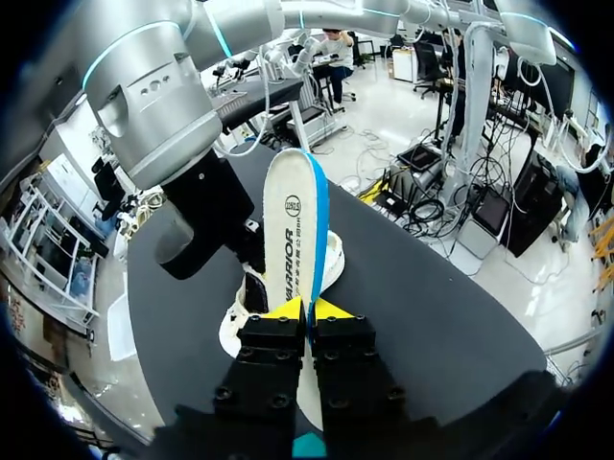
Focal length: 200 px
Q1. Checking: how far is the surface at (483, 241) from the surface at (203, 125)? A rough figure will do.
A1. 47 inches

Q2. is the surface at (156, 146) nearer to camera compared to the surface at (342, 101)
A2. yes

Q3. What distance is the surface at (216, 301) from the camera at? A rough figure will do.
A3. 14 inches or so.

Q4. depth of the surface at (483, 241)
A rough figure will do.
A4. Roughly 30 inches from the viewpoint.

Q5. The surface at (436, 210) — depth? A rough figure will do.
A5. The depth is 42 inches.

